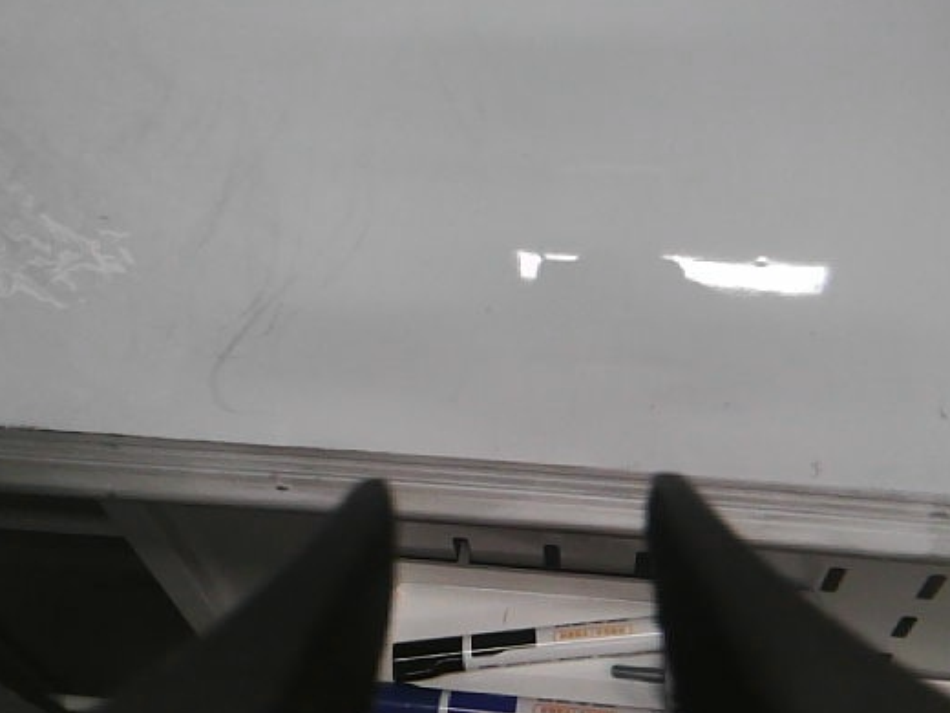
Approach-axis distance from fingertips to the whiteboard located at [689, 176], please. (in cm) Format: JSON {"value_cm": 14.8}
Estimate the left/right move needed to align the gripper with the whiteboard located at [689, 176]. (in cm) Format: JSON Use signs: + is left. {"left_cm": -4.8}
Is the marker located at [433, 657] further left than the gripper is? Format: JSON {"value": true}
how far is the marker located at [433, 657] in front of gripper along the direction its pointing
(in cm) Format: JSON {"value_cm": 21.3}
